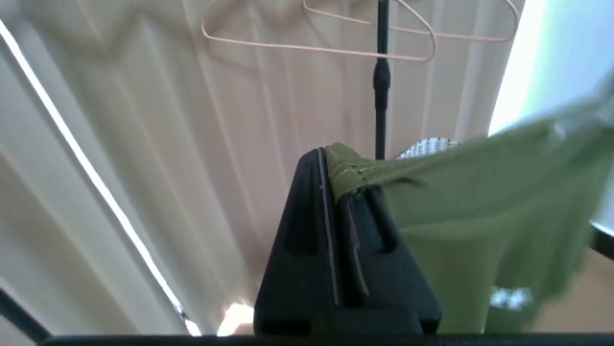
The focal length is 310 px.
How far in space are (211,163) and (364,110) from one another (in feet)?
1.512

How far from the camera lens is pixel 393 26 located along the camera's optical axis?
0.839 meters

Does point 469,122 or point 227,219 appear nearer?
point 227,219

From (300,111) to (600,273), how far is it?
126.8 centimetres

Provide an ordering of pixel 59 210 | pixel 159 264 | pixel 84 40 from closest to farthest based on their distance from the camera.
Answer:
1. pixel 84 40
2. pixel 59 210
3. pixel 159 264

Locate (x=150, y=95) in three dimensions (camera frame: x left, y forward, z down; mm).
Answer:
(300, 616, -145)

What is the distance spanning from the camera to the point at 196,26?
609 millimetres

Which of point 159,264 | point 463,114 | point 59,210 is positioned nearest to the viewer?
point 59,210

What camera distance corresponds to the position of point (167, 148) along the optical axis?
2.254 feet

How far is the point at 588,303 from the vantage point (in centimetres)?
108.0

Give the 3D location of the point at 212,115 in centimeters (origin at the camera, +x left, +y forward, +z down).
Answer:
(20.6, 71.3, -12.2)

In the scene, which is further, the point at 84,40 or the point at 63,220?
the point at 63,220

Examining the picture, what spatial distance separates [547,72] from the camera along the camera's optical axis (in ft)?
3.670

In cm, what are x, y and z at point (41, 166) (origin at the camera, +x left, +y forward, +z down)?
(48.9, 58.7, -0.5)

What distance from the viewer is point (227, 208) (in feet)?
2.726

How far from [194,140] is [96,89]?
19.7 cm

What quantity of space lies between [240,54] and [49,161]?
41.5 centimetres

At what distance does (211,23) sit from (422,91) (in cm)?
69.5

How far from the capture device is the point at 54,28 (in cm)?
49.4

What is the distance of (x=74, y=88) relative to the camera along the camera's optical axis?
0.527 m

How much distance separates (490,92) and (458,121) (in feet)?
0.610

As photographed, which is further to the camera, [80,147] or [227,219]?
[227,219]

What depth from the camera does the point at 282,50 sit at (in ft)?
2.360
